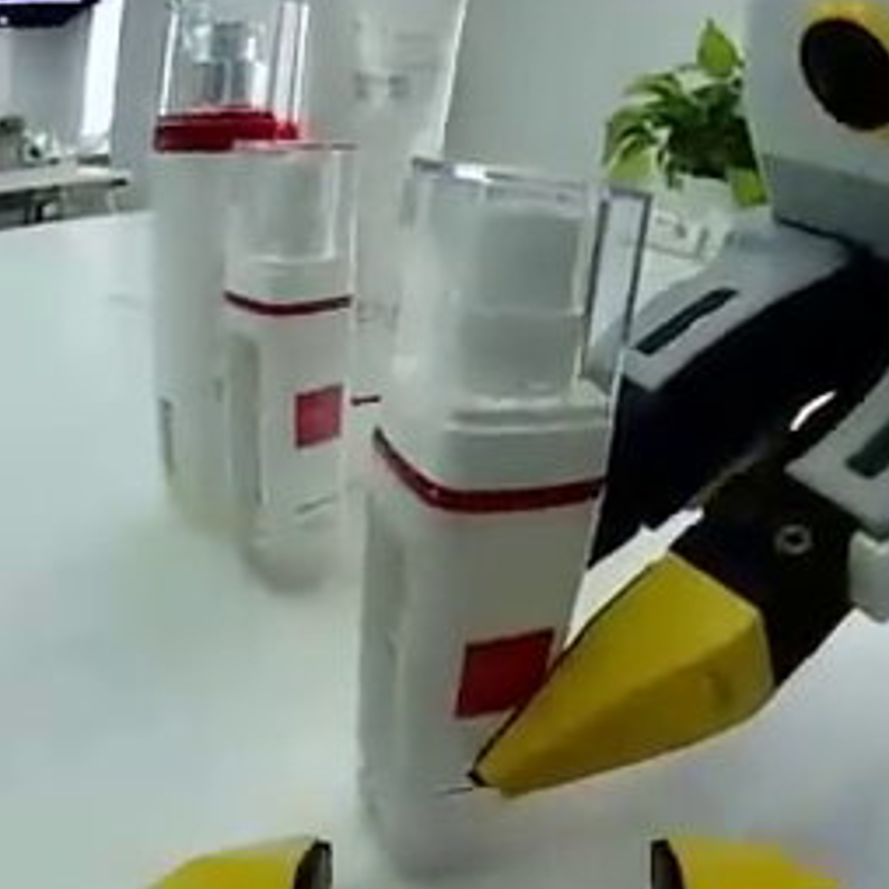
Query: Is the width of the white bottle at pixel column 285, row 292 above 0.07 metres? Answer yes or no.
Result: no
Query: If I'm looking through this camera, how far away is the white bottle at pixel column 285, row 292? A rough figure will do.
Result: ~0.17 metres
